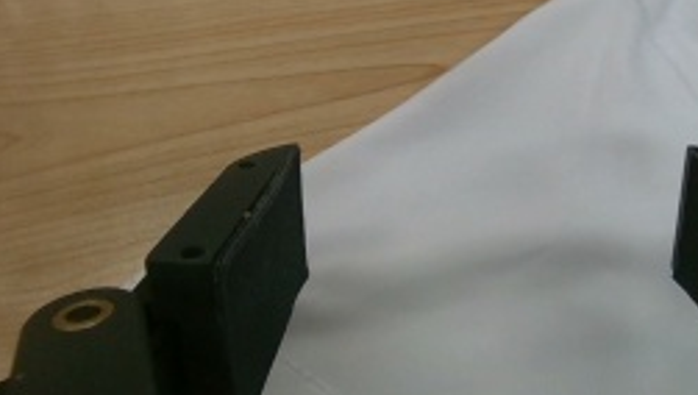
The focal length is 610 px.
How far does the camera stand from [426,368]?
113mm

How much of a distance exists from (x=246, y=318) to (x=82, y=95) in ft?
0.290

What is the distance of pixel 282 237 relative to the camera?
0.088 m

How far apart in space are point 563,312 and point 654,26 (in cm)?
7.9

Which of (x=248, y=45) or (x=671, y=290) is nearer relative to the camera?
(x=671, y=290)

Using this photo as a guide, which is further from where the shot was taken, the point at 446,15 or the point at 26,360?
the point at 446,15

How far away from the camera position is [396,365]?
4.49 inches

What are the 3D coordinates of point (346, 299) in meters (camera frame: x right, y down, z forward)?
(0.000, 0.019, 0.119)

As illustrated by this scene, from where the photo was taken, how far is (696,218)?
0.278 ft

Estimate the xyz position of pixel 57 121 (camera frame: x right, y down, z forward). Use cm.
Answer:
(-6.2, -1.7, 13.9)

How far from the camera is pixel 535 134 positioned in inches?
5.15

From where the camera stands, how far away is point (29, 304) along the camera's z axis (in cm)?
12.3

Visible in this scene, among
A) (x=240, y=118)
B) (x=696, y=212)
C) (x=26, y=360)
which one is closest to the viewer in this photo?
(x=26, y=360)

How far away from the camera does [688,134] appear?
129mm

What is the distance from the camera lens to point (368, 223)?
0.125 metres

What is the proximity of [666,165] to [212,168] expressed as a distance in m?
0.099

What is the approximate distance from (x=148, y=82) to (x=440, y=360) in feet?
0.289

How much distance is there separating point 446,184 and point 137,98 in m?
0.071

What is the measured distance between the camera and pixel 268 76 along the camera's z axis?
141mm

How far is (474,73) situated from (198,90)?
0.206 feet

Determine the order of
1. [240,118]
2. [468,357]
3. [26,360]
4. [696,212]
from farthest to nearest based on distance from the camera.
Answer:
[240,118], [468,357], [696,212], [26,360]

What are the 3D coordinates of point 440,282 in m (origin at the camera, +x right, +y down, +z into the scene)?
(0.018, 0.017, 0.119)

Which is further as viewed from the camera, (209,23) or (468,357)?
(209,23)
